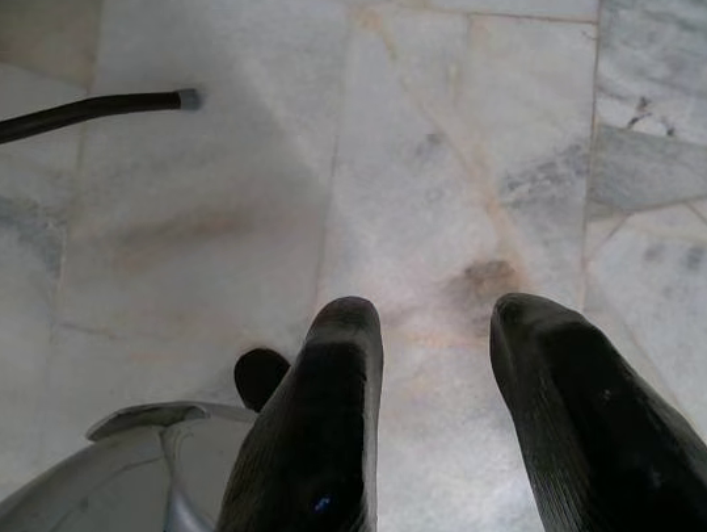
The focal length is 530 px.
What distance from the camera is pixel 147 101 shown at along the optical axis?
651 mm

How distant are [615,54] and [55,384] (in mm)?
843

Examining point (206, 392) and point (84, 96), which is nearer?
point (206, 392)

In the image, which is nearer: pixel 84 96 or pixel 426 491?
pixel 426 491

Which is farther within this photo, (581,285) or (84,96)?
(84,96)

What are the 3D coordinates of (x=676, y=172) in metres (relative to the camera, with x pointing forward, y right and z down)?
(0.666, 0.421, -0.122)

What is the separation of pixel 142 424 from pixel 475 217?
49.8 cm

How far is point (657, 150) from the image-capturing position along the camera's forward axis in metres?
0.670

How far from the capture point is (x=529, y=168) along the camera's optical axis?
67.5 centimetres

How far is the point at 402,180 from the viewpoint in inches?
26.84

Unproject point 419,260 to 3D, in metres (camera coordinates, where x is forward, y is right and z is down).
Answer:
(0.669, 0.084, -0.007)

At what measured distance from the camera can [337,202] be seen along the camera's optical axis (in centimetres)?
68.3

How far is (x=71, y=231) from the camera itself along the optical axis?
2.303 ft

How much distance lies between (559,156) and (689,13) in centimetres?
26.8

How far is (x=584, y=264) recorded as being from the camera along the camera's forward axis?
25.96 inches

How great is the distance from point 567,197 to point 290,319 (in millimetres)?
388

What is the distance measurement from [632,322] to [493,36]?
0.416 metres

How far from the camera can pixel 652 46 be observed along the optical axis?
686 mm

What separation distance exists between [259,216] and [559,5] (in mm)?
490

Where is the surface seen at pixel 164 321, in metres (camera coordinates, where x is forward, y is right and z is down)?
(0.677, -0.238, 0.070)

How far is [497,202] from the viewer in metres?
0.672
